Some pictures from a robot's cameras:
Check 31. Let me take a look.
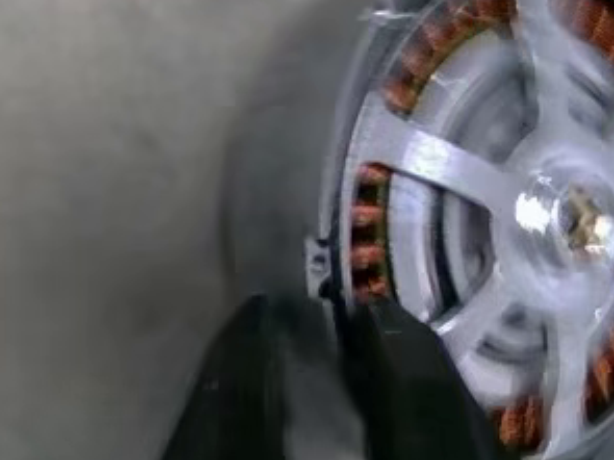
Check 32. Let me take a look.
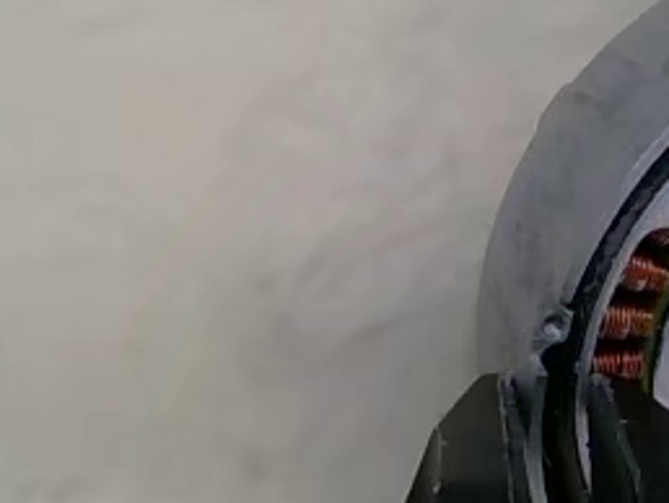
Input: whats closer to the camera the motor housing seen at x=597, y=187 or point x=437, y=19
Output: The motor housing seen at x=597, y=187 is nearer.
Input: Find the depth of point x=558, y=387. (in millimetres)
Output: I'd say 94 mm.
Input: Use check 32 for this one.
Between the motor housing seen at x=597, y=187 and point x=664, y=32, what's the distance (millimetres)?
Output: roughly 19 mm
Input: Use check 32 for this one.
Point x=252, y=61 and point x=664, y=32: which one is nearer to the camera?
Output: Point x=664, y=32, by the look of it.
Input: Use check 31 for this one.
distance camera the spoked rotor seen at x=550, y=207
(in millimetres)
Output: About 114 mm.
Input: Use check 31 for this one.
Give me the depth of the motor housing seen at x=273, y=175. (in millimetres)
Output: The motor housing seen at x=273, y=175 sits about 107 mm away.
